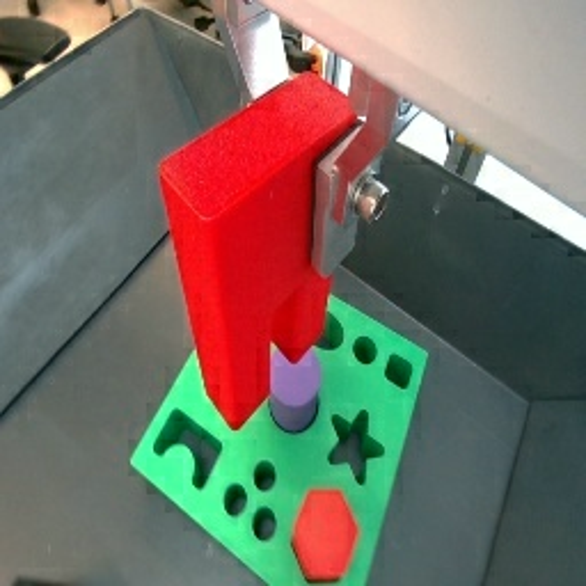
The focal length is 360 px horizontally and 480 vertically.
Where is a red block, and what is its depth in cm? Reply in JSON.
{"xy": [326, 529], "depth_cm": 27.5}
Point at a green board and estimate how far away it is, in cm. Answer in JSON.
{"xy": [248, 486], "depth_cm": 33.6}
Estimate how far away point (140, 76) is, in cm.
51.4
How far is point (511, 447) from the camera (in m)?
0.404
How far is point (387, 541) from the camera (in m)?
0.362
